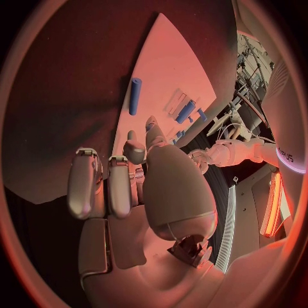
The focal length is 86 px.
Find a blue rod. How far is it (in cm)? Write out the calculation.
Position in the image: (135, 96)
Edges: (132, 115), (137, 77)
Apparent size = √((137 - 132)² + (115 - 77)²) = 38 px
Physical size ≈ 4.9 cm
Distance = focal length × physical size / apparent size = 86 × 4.9 / 38 = 11.1 cm
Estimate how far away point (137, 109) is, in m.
0.15
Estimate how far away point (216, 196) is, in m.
1.53
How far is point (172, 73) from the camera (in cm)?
12.2
